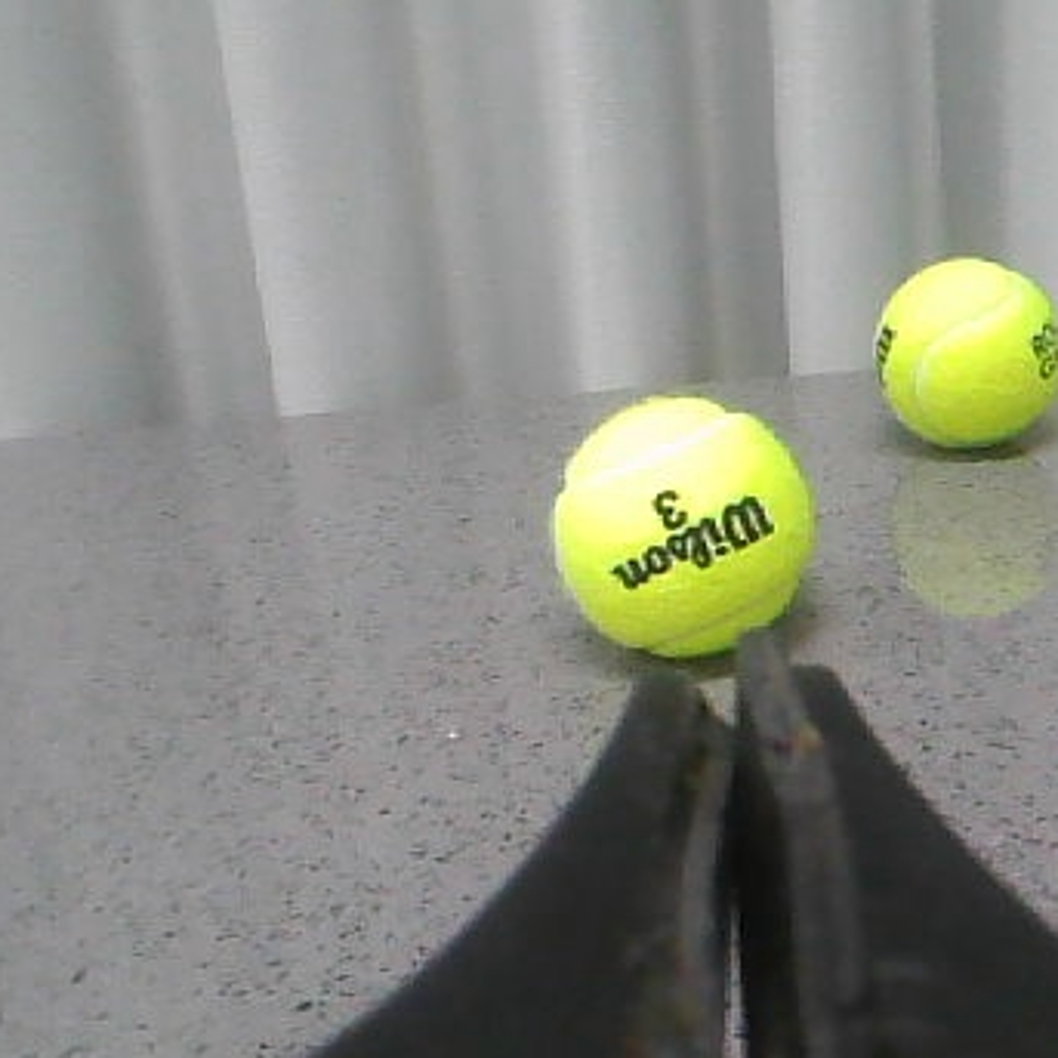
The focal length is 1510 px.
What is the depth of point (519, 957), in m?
0.073
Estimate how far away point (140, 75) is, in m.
0.646
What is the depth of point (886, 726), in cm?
35.5
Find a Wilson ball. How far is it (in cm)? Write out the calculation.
Pixel: (686, 529)
Edges: (558, 487), (807, 570)
Apparent span = sqrt((807 - 558)**2 + (570 - 487)**2) = 262 px
Real span ~ 6.8 cm
Depth = focal length * real span / apparent span = 1510 * 6.8 / 262 = 39.2 cm
